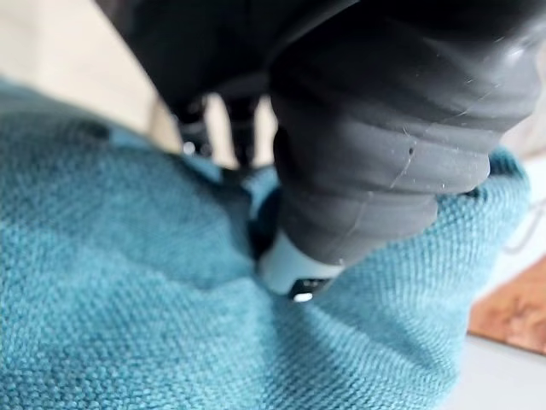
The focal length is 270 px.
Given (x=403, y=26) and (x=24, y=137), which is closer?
(x=403, y=26)

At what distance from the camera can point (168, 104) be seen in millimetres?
113

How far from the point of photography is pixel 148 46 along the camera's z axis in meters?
0.091

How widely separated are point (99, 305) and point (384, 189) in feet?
0.249

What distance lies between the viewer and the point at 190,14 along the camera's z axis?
0.076 meters

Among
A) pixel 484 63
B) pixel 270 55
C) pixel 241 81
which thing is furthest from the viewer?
pixel 241 81

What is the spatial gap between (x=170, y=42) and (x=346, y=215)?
8.0 centimetres

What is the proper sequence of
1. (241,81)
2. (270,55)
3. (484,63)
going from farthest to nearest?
(241,81)
(270,55)
(484,63)

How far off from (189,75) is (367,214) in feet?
0.264

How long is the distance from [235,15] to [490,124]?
0.219ft

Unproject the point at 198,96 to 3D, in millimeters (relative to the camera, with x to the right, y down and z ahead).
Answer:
(-32, -49, 106)

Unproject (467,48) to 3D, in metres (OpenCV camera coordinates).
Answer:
(0.032, -0.029, 0.045)

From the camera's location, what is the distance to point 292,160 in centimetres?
6.9

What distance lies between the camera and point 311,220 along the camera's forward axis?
0.232 ft

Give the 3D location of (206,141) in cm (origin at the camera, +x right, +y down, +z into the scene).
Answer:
(-4.0, -4.4, 14.9)

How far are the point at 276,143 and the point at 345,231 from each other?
0.030 metres

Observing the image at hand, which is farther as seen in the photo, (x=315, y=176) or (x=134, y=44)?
(x=134, y=44)

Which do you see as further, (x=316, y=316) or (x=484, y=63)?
(x=316, y=316)

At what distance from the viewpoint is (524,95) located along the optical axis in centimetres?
5.4

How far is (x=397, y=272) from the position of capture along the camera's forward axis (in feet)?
0.275

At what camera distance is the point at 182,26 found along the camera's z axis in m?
0.081

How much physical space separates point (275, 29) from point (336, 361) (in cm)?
9.3

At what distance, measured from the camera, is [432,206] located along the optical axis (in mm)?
71
